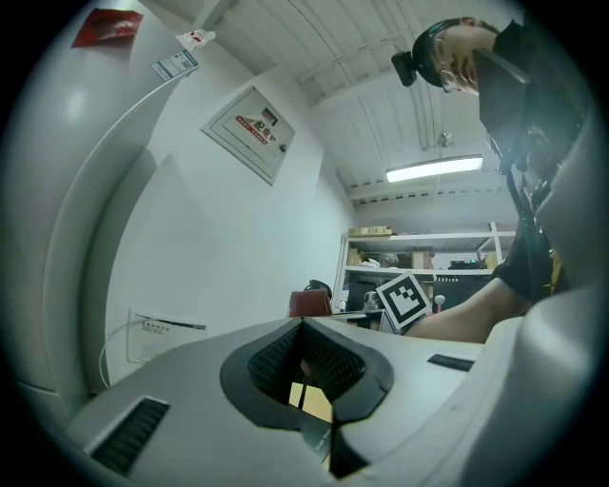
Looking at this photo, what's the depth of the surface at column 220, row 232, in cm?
57.4 cm
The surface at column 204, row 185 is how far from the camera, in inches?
20.1 in
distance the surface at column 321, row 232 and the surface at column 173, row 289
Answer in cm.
141.9 cm
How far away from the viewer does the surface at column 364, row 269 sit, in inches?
69.8 in
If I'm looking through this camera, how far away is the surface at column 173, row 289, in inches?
16.4 in
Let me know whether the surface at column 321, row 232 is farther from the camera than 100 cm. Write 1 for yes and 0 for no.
1
